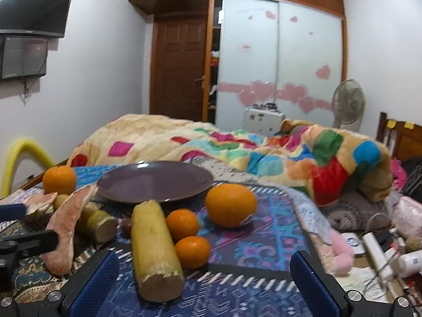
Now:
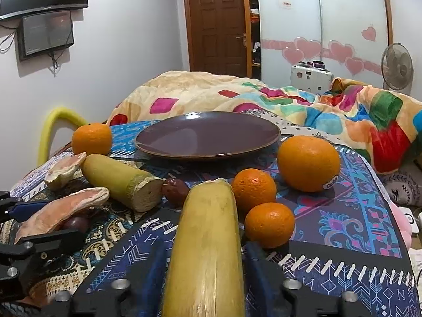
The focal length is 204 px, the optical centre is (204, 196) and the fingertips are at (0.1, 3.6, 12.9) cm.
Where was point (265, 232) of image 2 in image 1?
[186, 255]
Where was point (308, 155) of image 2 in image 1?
[225, 200]
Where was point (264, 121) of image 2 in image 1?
[200, 171]
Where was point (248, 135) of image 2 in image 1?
[183, 183]
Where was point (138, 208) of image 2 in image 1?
[99, 240]
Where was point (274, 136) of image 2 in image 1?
[206, 184]
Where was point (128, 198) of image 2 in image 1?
[91, 232]
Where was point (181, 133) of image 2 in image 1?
[132, 180]
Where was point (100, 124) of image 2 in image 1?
[66, 168]
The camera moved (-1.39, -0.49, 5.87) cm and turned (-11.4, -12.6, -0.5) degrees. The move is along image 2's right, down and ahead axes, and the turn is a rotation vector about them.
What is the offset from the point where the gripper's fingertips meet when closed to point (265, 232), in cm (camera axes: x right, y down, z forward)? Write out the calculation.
In image 1: (186, 255)
Lens distortion: too large to triangulate
Depth ≈ 11.6 cm
Right of the camera = (x - centre x) · depth / focal length = (265 - 204) · 11.6 / 204 = 3.5 cm
Down from the camera = (y - centre y) · depth / focal length = (232 - 196) · 11.6 / 204 = 2.0 cm
Offset = (right, down, depth) - fingertips = (3.5, 2.0, 11.6) - (0.1, 3.6, 12.9) = (3.4, -1.6, -1.3) cm
Would closing now pinch that exact spot? no
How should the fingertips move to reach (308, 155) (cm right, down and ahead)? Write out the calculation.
In image 1: (225, 200)
Lens distortion: too large to triangulate
Depth ≈ 15.2 cm
Right of the camera ≈ 8.7 cm
Down from the camera ≈ -3.4 cm
Offset = (right, down, depth) - fingertips = (8.7, -3.4, 15.2) - (0.1, 3.6, 12.9) = (8.6, -7.0, 2.3) cm
Would closing now pinch that exact spot? no
